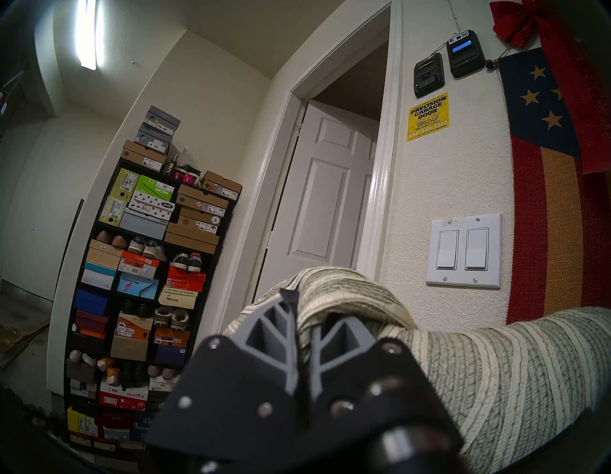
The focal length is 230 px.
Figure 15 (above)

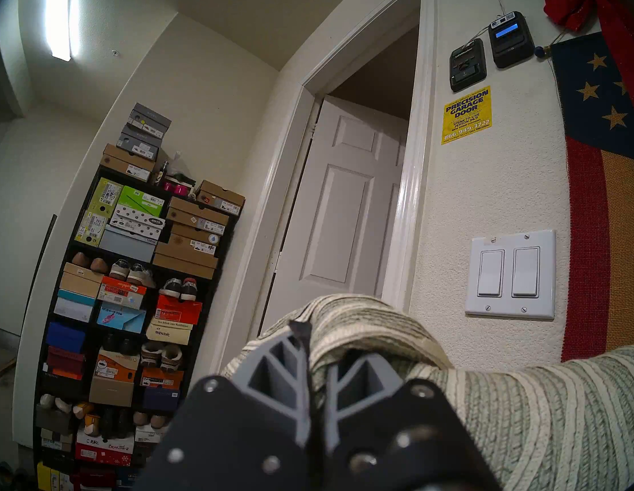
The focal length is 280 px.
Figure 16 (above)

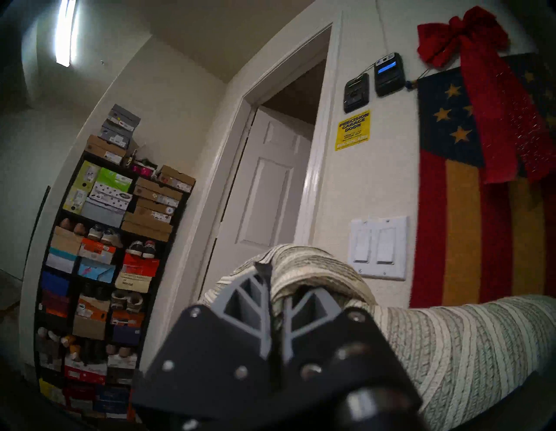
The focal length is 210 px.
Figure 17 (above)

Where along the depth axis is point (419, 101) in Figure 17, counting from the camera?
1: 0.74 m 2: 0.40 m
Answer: 2
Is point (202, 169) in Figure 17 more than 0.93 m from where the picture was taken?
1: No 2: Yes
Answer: 2
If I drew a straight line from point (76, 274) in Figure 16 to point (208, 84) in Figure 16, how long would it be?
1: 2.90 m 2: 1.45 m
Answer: 2
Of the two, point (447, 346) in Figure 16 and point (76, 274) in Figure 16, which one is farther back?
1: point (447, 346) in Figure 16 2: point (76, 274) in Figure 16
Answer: 2
